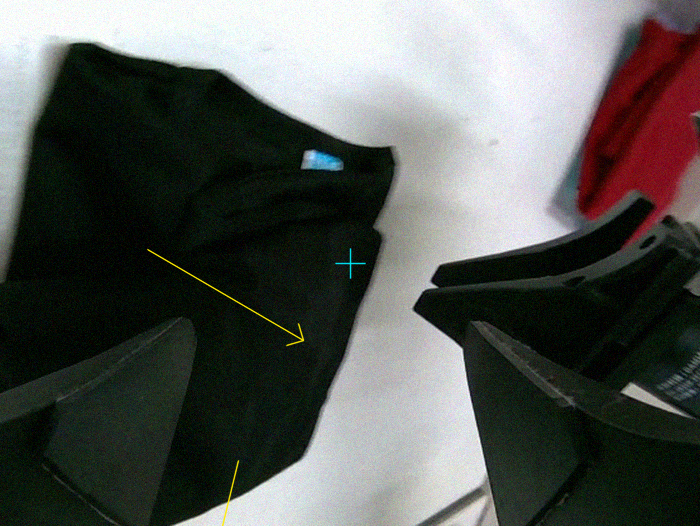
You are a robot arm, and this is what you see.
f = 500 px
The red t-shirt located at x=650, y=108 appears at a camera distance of 534 millimeters.
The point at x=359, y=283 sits 340 millimeters from the camera.
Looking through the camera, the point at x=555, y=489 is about 85 millimeters away.
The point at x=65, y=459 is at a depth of 83 millimeters.
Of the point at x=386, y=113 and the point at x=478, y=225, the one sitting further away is the point at x=478, y=225.
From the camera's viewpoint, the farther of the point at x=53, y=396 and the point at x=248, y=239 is the point at x=248, y=239.
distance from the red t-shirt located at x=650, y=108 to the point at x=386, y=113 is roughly 382 millimeters
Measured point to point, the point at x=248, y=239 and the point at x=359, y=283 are 103 millimeters apart.
